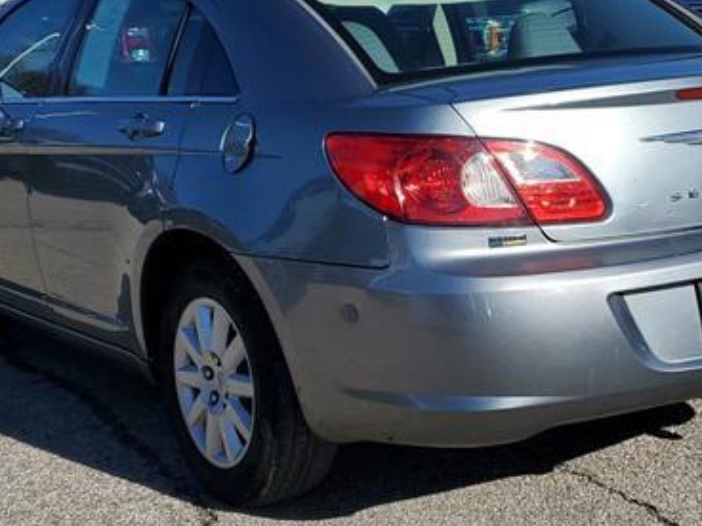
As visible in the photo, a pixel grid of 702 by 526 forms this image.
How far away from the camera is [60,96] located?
4.90 m

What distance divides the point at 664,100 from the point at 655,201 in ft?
0.89

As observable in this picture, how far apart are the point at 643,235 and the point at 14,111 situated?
2566mm

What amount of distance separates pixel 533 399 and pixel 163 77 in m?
1.63

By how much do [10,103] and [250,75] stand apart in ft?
5.19

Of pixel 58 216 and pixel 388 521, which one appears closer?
pixel 388 521

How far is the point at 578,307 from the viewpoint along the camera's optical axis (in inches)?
135

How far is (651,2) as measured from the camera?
183 inches

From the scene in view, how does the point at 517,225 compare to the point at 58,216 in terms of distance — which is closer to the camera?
the point at 517,225

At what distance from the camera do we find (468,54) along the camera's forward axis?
4021 mm

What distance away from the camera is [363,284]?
11.5 feet

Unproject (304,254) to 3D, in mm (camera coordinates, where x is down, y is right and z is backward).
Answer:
(-22, -119, -3635)

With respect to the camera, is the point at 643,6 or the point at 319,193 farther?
the point at 643,6

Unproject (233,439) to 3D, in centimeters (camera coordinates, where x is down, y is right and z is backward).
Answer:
(50, -33, -405)

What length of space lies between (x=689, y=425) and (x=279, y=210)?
1642mm

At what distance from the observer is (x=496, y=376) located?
345 centimetres

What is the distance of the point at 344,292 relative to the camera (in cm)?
355

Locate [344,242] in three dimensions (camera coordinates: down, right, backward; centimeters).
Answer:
(-5, -2, -355)

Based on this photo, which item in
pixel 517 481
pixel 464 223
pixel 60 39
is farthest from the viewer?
pixel 60 39

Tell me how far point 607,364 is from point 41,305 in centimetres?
238

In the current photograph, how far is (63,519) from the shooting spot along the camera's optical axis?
4099 millimetres

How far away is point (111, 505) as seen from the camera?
419 cm

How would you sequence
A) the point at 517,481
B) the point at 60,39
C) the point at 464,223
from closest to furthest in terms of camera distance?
1. the point at 464,223
2. the point at 517,481
3. the point at 60,39
